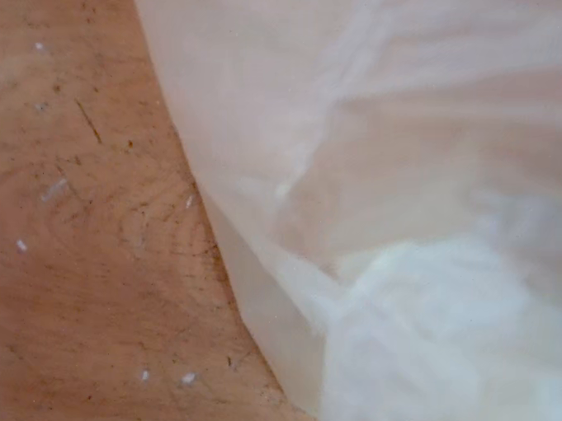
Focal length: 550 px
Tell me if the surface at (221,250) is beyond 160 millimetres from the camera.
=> no
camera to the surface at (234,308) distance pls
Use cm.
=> It's about 12.7 centimetres away.
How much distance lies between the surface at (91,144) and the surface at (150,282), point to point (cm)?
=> Just about 3.0 centimetres.
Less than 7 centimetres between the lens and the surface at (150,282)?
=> no
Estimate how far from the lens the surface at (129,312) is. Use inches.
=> Approximately 4.6 inches.
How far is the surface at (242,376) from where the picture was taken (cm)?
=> It's 12.7 centimetres away.
